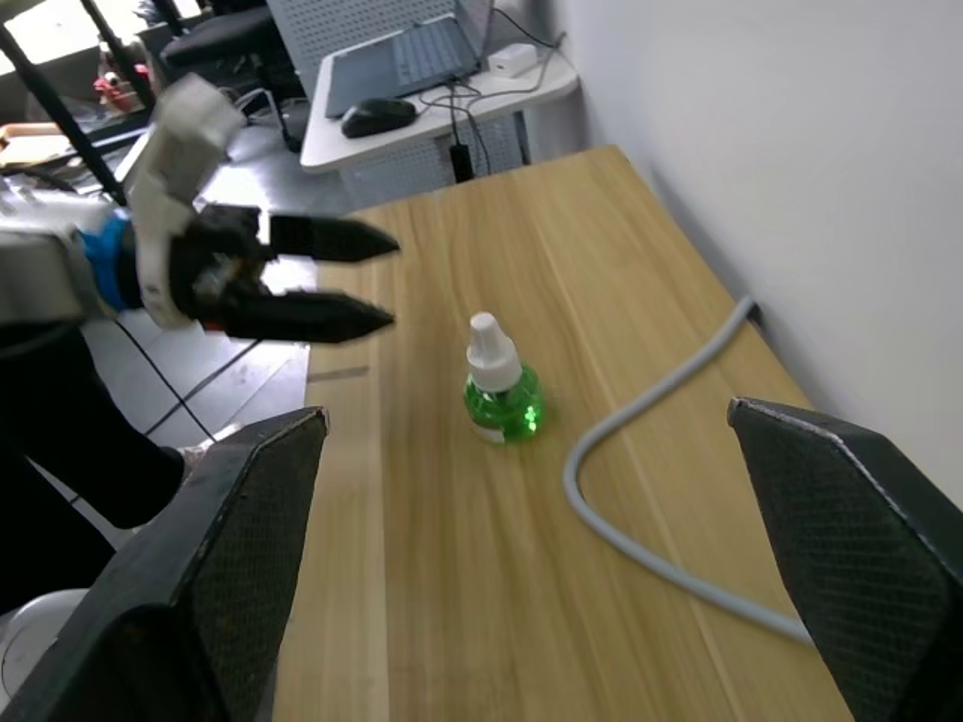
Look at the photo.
The bottle @ column 503, row 390 is approximately 40 mm in width.
Side to side, the width of the white cap @ column 492, row 357 is about 27 mm.
Physically, the white cap @ column 492, row 357 is about 44 mm in length.
